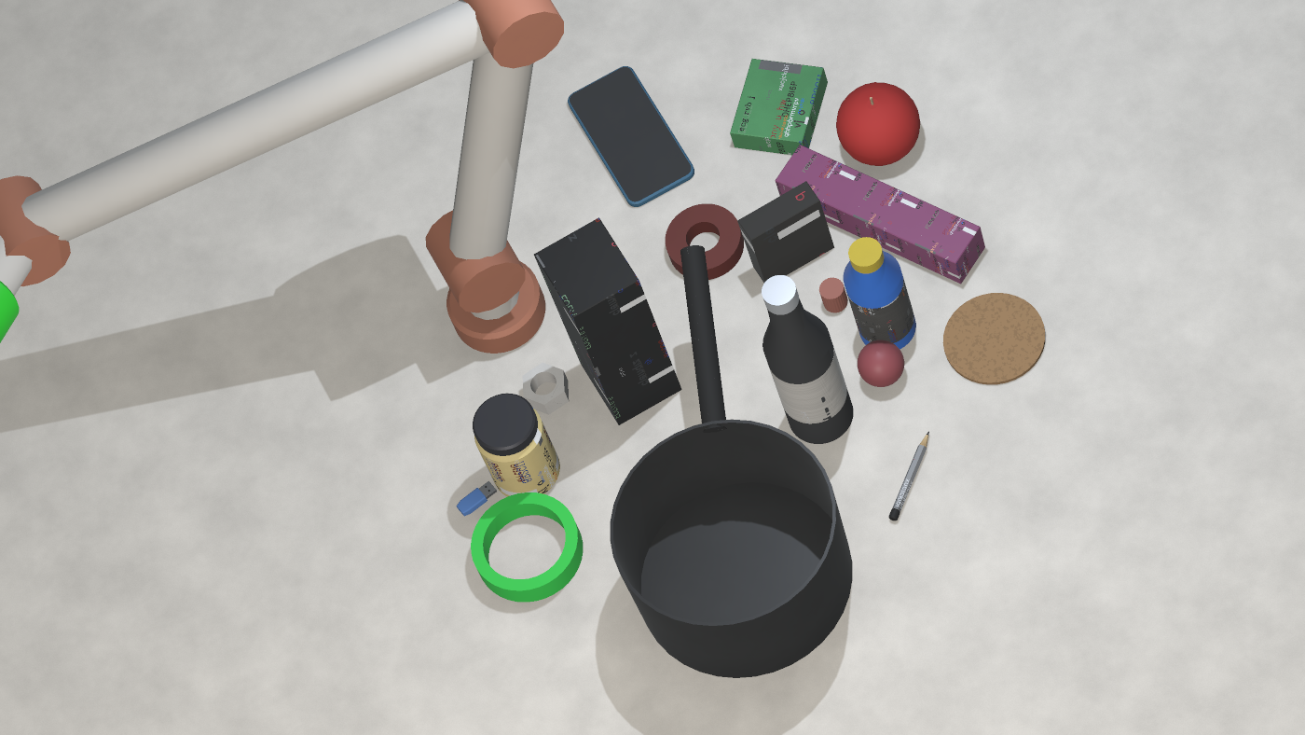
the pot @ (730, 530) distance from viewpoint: 3.97 metres
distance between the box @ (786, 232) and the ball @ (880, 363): 0.15 metres
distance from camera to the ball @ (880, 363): 3.98 metres
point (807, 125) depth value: 4.13 metres
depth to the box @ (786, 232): 4.03 metres
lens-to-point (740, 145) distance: 4.16 metres
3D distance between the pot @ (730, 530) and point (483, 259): 0.33 metres
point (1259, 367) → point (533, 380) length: 0.66 metres
